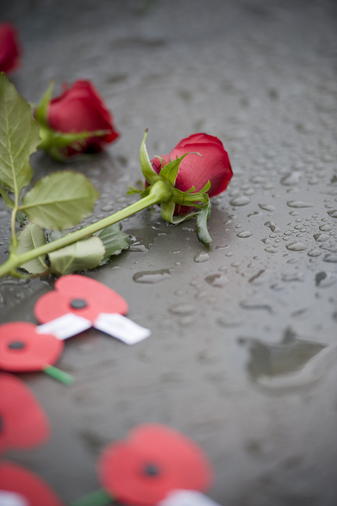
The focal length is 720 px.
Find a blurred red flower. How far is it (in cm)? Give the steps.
Pixel: (79, 299)
Edges: (36, 302), (122, 298)
Apparent size = sqrt((122 - 36)^2 + (302 - 298)^2) = 86 px
Physical size ≈ 4.1 cm
Depth = focal length * physical size / apparent size = 720 * 4.1 / 86 = 34.3 cm
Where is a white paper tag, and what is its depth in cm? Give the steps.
Pixel: (64, 326)
Edges: (36, 330), (91, 322)
Apparent size = sqrt((91 - 36)^2 + (330 - 322)^2) = 56 px
Physical size ≈ 2.5 cm
Depth = focal length * physical size / apparent size = 720 * 2.5 / 56 = 32.1 cm
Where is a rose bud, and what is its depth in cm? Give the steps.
Pixel: (187, 180)
Edges: (178, 222), (195, 133)
Apparent size = sqrt((195 - 178)^2 + (222 - 133)^2) = 91 px
Physical size ≈ 4.8 cm
Depth = focal length * physical size / apparent size = 720 * 4.8 / 91 = 38.0 cm
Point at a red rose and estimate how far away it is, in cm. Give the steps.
Pixel: (199, 165)
Edges: (157, 173), (226, 151)
Apparent size = sqrt((226 - 157)^2 + (173 - 151)^2) = 72 px
Physical size ≈ 3.9 cm
Depth = focal length * physical size / apparent size = 720 * 3.9 / 72 = 39.0 cm
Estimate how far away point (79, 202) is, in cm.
33.2
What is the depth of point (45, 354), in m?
0.32
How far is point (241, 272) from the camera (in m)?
0.37
